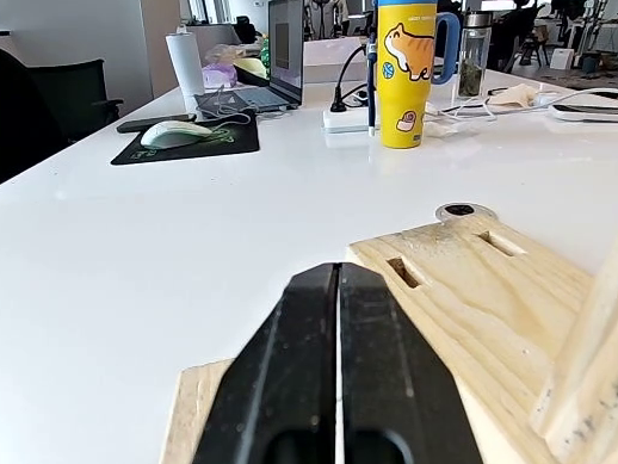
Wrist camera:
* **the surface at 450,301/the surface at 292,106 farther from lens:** The surface at 292,106.
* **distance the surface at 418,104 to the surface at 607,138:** 29.8 centimetres.
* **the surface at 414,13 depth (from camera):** 49.4 centimetres.
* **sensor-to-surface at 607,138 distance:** 53.6 centimetres.
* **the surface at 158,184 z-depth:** 51.9 centimetres.
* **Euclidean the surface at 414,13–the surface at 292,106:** 48.2 centimetres.
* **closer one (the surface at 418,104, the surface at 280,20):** The surface at 418,104.
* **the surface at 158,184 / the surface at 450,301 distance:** 43.9 centimetres.
